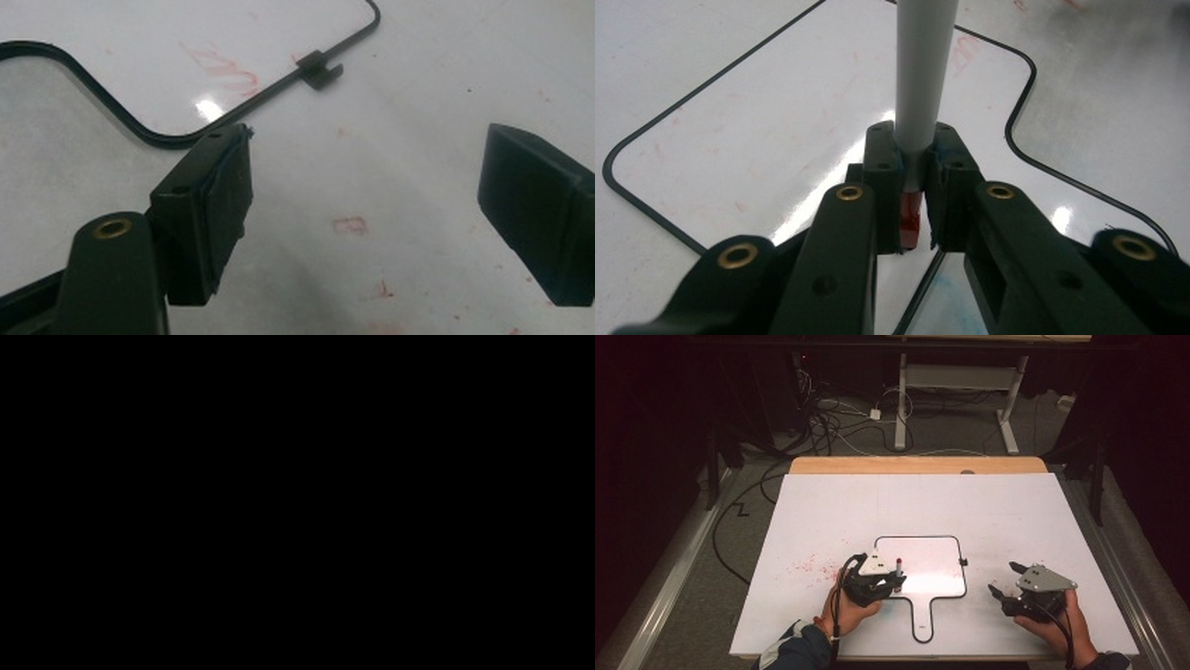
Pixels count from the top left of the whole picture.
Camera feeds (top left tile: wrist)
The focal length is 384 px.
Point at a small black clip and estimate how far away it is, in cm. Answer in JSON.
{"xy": [319, 69], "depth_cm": 19.4}
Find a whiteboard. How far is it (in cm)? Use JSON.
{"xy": [184, 7], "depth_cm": 19.5}
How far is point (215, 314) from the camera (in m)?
0.124
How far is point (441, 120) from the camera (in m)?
0.205
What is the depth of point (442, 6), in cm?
27.2
